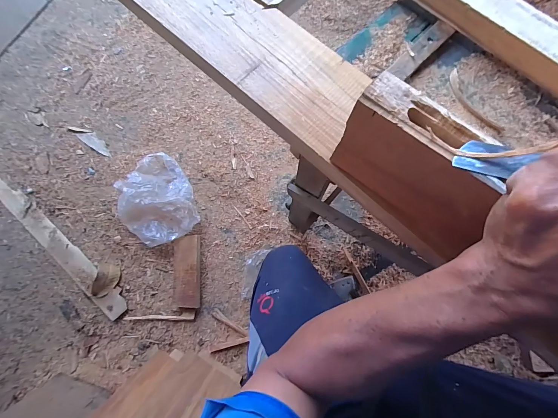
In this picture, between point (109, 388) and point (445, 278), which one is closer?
point (445, 278)

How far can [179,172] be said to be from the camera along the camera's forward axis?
803 millimetres

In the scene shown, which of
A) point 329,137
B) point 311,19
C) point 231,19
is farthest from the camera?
point 311,19

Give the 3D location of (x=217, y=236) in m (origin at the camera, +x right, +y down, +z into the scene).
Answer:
(-0.172, 0.078, 0.791)

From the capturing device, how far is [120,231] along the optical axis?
2.579ft

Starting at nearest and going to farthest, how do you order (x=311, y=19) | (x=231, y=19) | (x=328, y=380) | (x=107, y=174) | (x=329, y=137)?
1. (x=328, y=380)
2. (x=329, y=137)
3. (x=231, y=19)
4. (x=107, y=174)
5. (x=311, y=19)

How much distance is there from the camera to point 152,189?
729 millimetres

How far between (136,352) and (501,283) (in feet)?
2.670

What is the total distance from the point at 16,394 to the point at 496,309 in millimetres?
1061

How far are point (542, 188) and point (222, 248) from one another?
2.355 feet

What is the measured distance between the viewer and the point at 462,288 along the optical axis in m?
0.185

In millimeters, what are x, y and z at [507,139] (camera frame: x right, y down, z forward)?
(277, -84, 343)

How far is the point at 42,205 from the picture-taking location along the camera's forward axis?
2.576 feet

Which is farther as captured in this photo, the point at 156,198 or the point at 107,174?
the point at 107,174

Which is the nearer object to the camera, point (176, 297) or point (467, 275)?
point (467, 275)

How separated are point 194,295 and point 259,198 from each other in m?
0.311

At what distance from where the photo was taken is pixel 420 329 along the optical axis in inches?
7.93

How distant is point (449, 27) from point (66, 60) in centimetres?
103.6

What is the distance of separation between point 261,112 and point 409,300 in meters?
0.231

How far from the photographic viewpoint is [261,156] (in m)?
0.841

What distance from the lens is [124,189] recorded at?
0.687m

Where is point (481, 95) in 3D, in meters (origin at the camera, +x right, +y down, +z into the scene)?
(0.256, -0.144, 0.359)

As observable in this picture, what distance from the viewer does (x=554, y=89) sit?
1.129 feet
